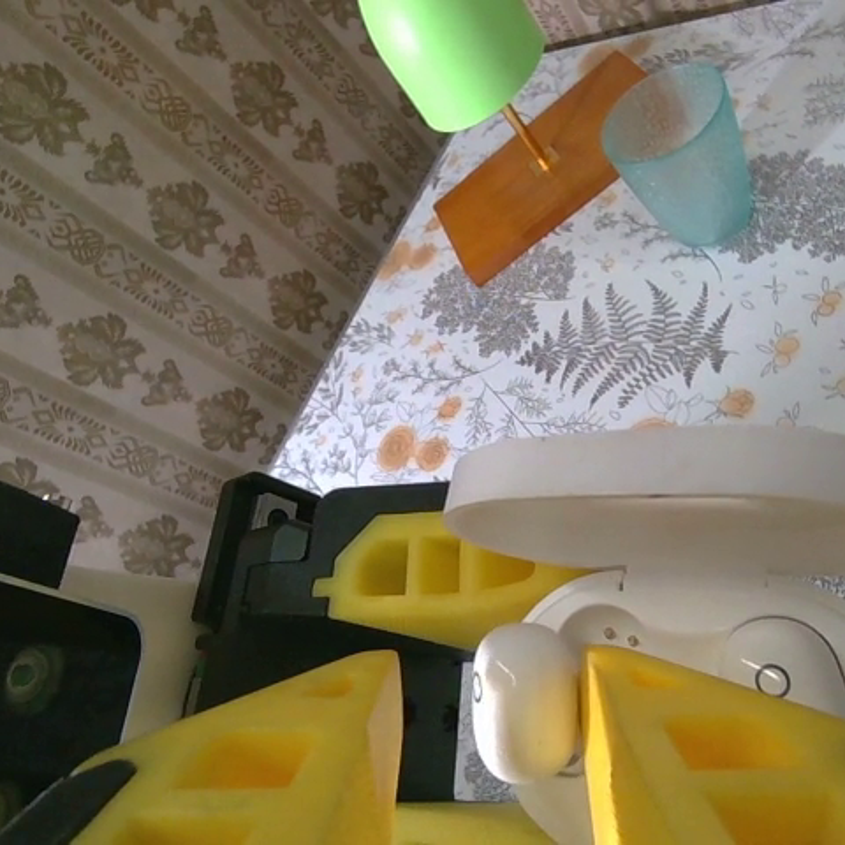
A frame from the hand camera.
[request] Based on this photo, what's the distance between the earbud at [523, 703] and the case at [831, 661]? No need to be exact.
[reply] 4 centimetres
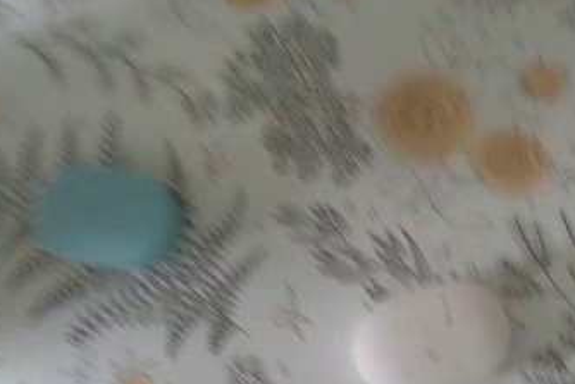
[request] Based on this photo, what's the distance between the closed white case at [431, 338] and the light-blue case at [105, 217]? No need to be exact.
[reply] 14 centimetres
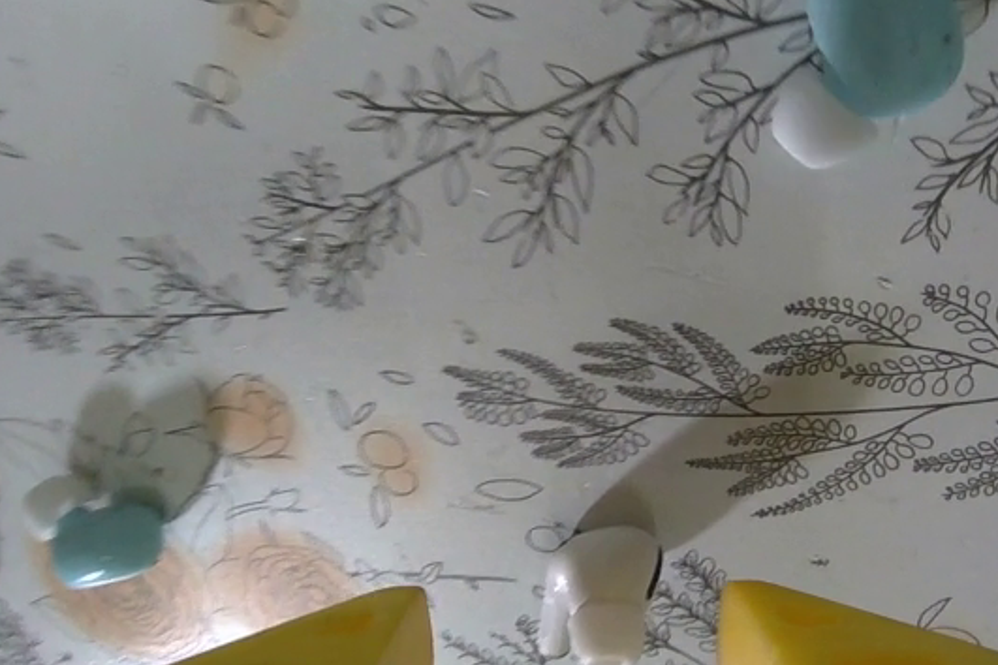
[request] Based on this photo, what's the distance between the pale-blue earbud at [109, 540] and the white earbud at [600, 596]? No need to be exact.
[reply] 9 centimetres
